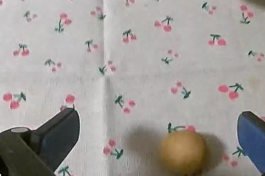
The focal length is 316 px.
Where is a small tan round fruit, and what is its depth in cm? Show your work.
Position in the image: (182, 152)
Endpoints: (160, 153), (207, 153)
Size in pixels = 207 - 160 = 47 px
Actual size: about 2.6 cm
Depth = focal length * actual size / size in pixels = 316 * 2.6 / 47 = 17.5 cm
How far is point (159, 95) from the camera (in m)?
0.209
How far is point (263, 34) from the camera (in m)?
0.248
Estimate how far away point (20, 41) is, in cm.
23.3
